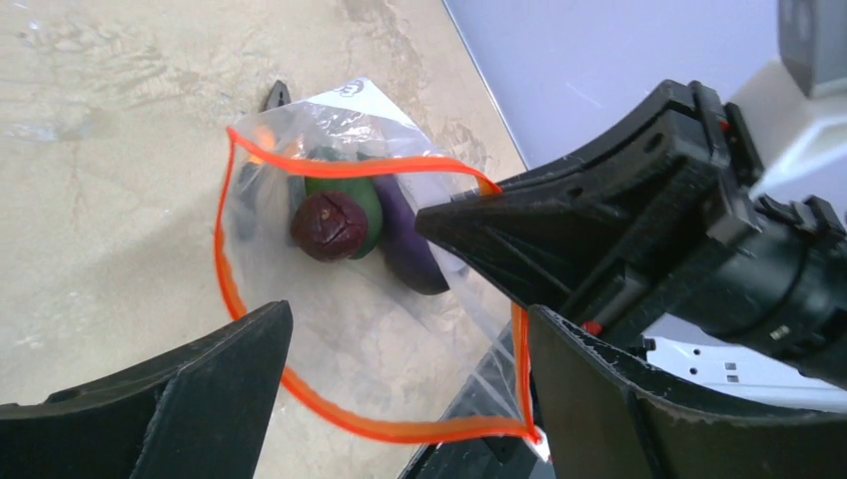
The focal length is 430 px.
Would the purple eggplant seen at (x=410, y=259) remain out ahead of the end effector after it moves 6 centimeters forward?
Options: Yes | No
Yes
